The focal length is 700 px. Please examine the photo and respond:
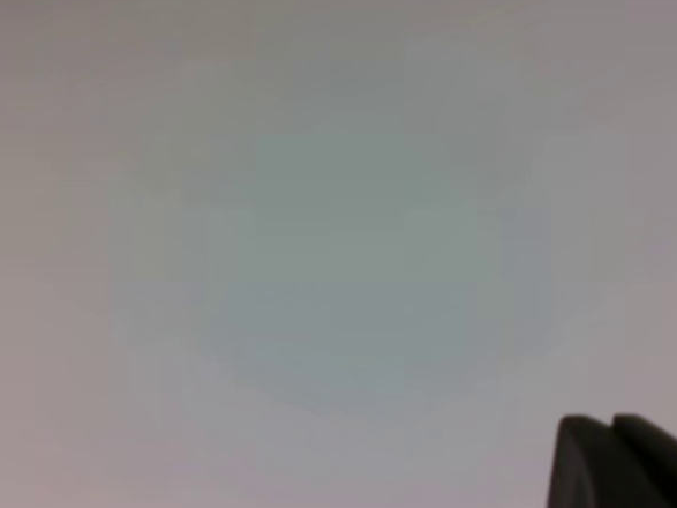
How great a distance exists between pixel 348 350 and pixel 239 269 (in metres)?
0.076

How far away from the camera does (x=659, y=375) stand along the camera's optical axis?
39.5 cm

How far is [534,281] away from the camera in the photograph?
388 mm

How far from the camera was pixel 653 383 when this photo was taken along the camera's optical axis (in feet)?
1.298

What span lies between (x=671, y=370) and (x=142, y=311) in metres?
0.296

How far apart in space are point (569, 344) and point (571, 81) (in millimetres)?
141

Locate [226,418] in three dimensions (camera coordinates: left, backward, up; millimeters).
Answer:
(64, -396, -94)

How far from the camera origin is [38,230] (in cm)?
38.3

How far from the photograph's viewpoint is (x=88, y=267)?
38.6cm

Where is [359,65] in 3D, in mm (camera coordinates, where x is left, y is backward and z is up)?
(-11, -376, 99)

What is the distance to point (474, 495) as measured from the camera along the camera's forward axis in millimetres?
402

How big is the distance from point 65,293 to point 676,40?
1.155ft

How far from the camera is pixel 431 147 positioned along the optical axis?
0.380m

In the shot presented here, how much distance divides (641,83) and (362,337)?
198 millimetres

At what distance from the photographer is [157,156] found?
1.245 ft

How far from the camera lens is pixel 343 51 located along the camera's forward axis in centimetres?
37.4

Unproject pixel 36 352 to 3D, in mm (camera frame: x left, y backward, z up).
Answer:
(170, -392, -56)

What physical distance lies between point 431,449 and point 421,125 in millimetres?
181
